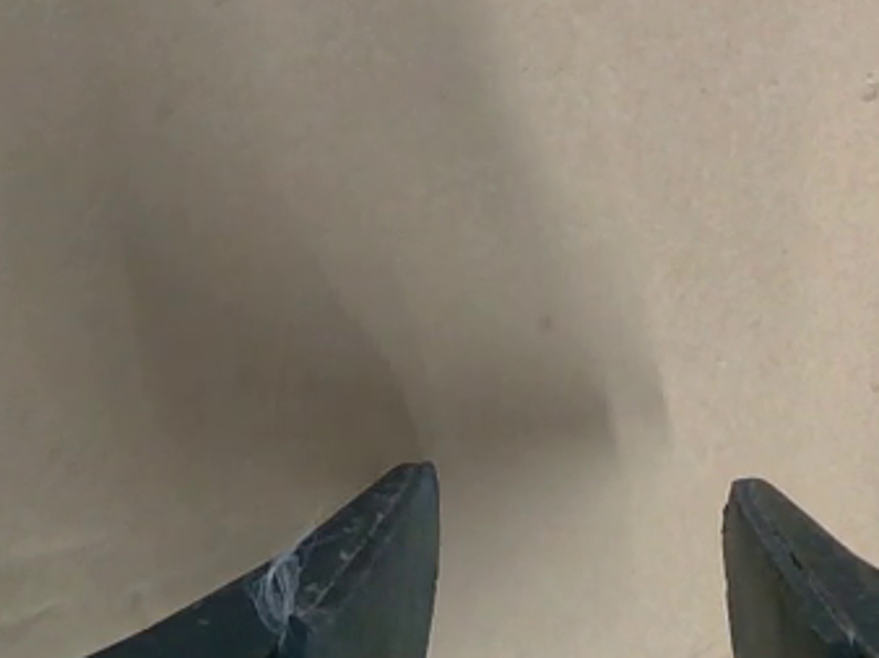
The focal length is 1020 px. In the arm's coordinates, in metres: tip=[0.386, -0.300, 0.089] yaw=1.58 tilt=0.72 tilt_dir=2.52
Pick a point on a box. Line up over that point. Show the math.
Box: at (612, 126)
Going straight down, the gripper lands at: (517, 433)
Gap right in the image ~ 0.015 m
Gap up in the image ~ 0.049 m
Image right, in the arm's axes = (cos(yaw), sin(yaw)) = (cos(1.58), sin(1.58)) = (-0.009, 1.000)
Image up, in the arm's axes = (-sin(yaw), cos(yaw)) = (-1.000, -0.009)
Move = gap right * image right + gap up * image up = 0.015 * (-0.009, 1.000) + 0.049 * (-1.000, -0.009) = (-0.049, 0.015) m
New position = tip + move = (0.386, -0.300) + (-0.049, 0.015) = (0.337, -0.285) m
Length of the move = sqrt((-0.049)**2 + 0.015**2) = 0.051 m
Lined up to begin with (within 0.02 m)? 0.051 >= 0.02, so no
